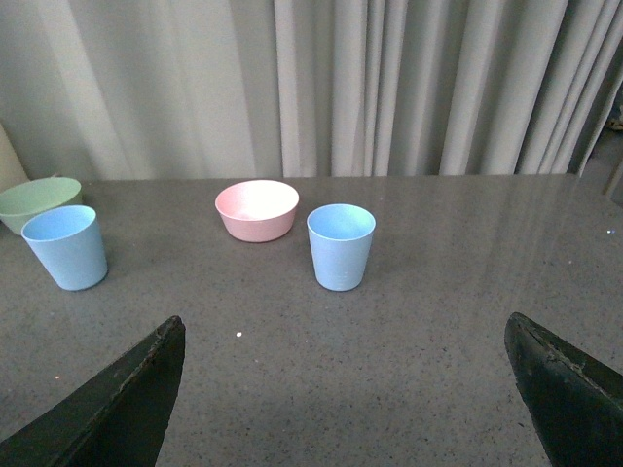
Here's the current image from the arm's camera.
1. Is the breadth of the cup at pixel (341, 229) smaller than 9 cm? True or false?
true
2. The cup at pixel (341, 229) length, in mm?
102 mm
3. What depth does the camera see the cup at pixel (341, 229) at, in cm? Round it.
47 cm
